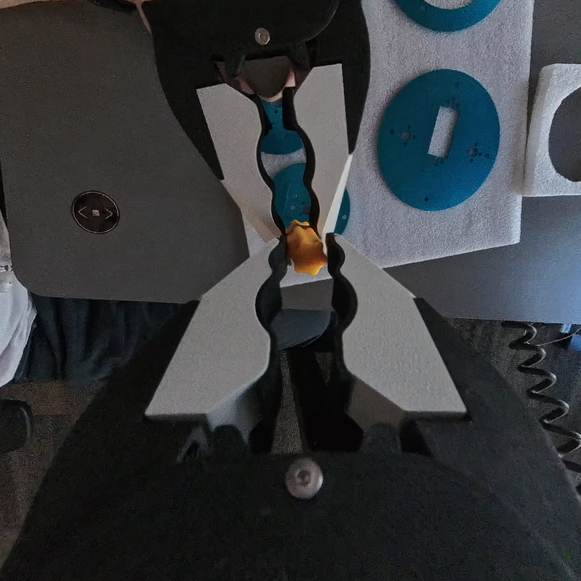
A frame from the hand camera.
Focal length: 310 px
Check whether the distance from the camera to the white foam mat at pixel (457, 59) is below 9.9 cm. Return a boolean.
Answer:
false
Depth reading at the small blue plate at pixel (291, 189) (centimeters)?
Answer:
25.9
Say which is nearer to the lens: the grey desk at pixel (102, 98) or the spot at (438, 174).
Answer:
grey desk at pixel (102, 98)
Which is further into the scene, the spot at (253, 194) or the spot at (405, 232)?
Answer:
spot at (405, 232)
